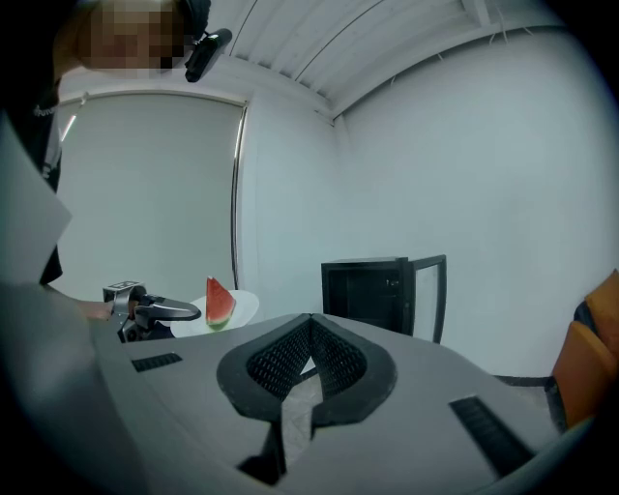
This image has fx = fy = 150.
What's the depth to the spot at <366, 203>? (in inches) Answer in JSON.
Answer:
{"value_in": 53.3}
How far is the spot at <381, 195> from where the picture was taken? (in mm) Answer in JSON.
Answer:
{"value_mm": 1234}
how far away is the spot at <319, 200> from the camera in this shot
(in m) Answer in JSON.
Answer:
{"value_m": 1.305}
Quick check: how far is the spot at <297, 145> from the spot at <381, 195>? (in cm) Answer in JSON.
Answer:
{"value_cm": 93.0}
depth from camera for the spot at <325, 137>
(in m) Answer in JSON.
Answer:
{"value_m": 1.483}
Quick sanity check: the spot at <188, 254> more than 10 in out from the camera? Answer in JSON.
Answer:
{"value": true}
